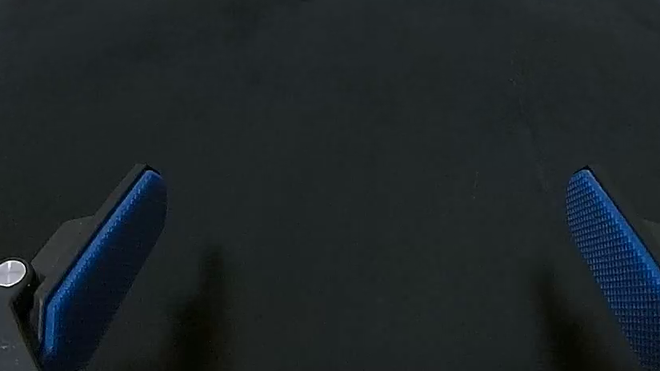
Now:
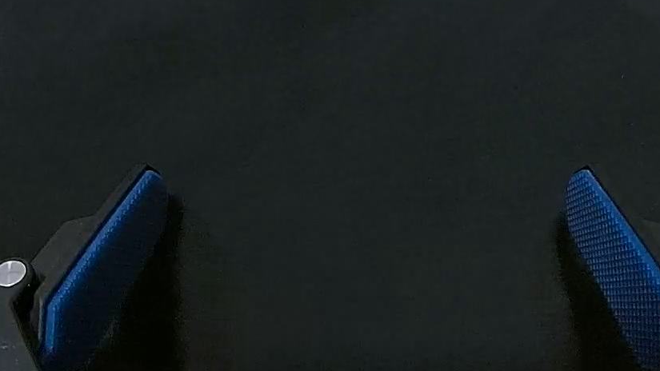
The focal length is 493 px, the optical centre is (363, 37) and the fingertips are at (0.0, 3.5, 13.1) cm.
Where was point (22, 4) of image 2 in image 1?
[16, 20]
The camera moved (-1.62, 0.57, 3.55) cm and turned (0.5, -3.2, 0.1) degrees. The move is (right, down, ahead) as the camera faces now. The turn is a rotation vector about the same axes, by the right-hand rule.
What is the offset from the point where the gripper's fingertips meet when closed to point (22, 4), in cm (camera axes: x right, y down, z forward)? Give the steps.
Match in image 1: (16, 20)
Lens distortion: too large to triangulate
Depth ≈ 13.7 cm
Right of the camera ≈ -11.5 cm
Down from the camera ≈ -1.1 cm
Offset = (right, down, depth) - fingertips = (-11.5, -1.1, 13.7) - (0.0, 3.5, 13.1) = (-11.5, -4.6, 0.6) cm
Between the fingers? no
